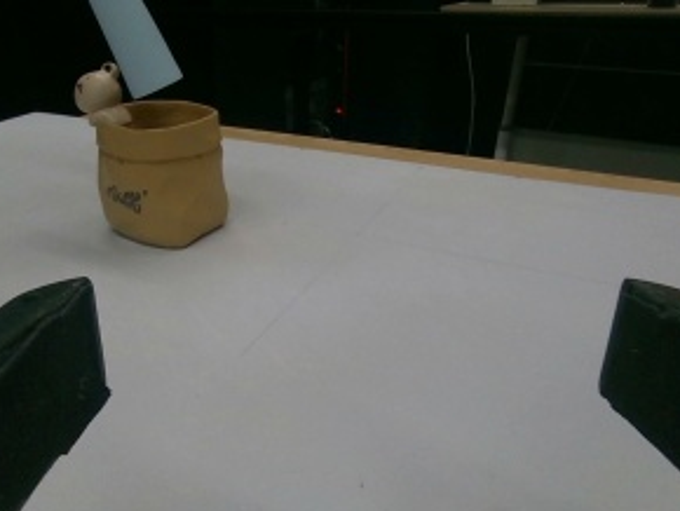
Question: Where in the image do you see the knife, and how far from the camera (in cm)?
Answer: This photo doesn't show any knife.

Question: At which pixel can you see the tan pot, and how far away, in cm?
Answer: (160,176), 29 cm

